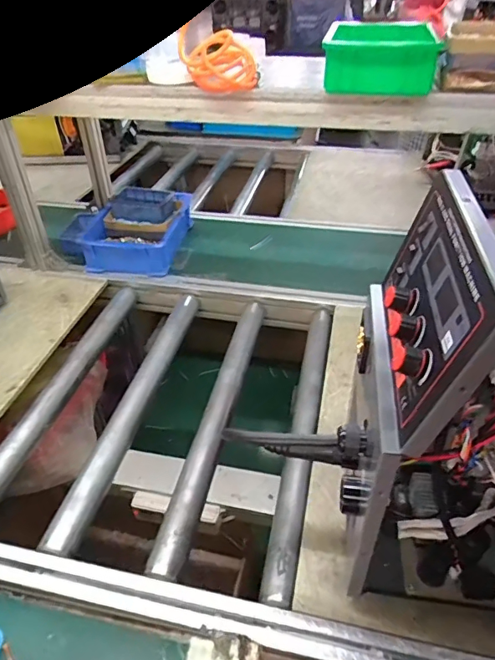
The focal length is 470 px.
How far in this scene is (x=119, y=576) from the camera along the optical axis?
0.58 meters

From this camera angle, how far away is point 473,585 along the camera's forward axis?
1.708 feet

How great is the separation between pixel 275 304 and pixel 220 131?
43.22 inches

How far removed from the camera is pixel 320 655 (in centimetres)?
50.7

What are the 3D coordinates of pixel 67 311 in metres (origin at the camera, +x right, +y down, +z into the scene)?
(-0.385, -0.040, 1.007)

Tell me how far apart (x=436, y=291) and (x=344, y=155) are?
4.495ft

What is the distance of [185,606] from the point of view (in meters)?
0.55

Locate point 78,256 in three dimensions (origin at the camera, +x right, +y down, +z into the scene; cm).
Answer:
(-41.0, -17.9, 114.0)

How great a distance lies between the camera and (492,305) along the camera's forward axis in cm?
29.1

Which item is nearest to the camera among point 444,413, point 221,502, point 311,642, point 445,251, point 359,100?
point 444,413

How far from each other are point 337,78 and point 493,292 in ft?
1.99

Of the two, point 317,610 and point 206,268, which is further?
point 206,268

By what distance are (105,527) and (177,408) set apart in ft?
2.01

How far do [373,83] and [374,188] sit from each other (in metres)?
0.72

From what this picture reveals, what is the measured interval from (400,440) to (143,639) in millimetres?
361

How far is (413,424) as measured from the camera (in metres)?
0.36

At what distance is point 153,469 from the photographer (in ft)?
3.22

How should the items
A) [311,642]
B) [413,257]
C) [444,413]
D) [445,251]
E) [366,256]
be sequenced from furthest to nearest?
[366,256] → [311,642] → [413,257] → [445,251] → [444,413]

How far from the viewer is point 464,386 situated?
31.9cm

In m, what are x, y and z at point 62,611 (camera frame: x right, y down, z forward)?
(-0.206, 0.314, 0.525)

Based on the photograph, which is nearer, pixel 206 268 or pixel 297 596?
pixel 297 596

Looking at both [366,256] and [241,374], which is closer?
[241,374]

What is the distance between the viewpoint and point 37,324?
95.8 cm
